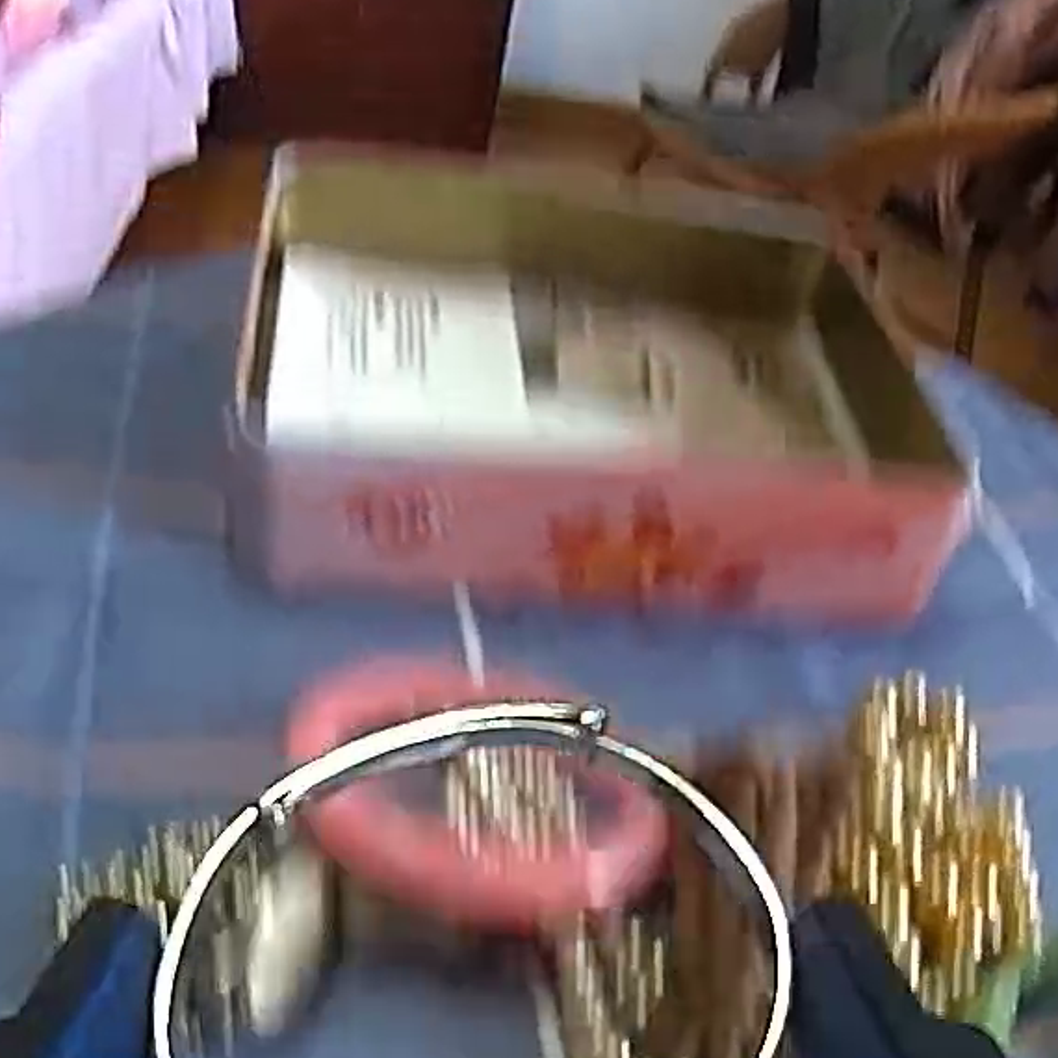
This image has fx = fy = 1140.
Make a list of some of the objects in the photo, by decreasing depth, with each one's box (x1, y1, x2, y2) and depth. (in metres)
- pink tin box: [228, 147, 971, 624]; 0.355 m
- pink bangle: [288, 657, 670, 932]; 0.200 m

